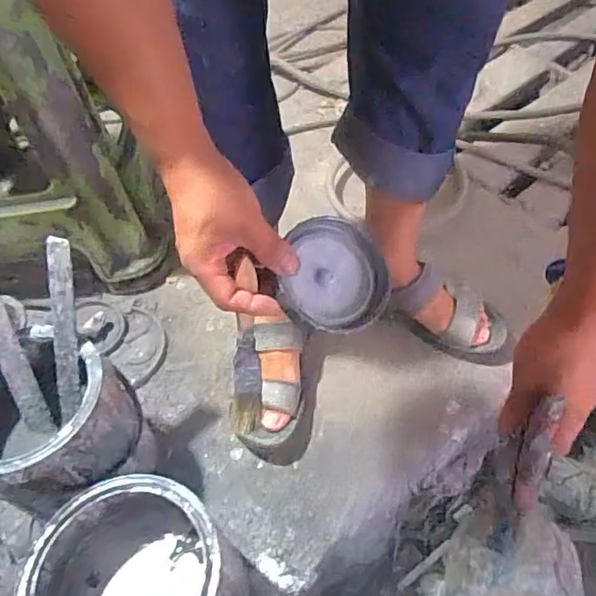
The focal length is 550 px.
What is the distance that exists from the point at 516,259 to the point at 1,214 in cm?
79.6

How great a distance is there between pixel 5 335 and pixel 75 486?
177 millimetres

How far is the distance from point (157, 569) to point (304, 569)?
0.181 m

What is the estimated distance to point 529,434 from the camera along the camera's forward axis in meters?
0.416

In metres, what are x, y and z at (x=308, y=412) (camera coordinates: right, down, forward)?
(0.016, 0.157, 0.751)

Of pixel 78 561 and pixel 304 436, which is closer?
pixel 78 561

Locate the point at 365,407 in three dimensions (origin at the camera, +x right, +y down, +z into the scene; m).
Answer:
(0.094, 0.152, 0.756)

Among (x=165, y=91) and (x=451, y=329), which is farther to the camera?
(x=451, y=329)

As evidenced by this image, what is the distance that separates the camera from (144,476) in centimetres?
51.6

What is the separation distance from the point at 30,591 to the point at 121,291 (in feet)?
1.690

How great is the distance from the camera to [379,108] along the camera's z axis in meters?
0.619

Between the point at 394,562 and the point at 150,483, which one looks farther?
the point at 394,562

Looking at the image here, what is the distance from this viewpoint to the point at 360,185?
1061mm

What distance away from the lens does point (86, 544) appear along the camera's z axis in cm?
56.0

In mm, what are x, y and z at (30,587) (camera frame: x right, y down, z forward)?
(-220, 239, 469)

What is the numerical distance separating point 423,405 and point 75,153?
0.579 metres

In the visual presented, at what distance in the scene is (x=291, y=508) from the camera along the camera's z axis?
26.91 inches

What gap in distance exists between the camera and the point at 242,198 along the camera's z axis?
1.339 ft

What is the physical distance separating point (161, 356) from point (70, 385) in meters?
0.217

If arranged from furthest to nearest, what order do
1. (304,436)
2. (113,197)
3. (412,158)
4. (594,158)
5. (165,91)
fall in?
(113,197), (304,436), (412,158), (165,91), (594,158)

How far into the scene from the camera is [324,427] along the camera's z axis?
2.428ft

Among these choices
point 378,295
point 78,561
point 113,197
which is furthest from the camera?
point 113,197

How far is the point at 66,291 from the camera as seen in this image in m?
0.590
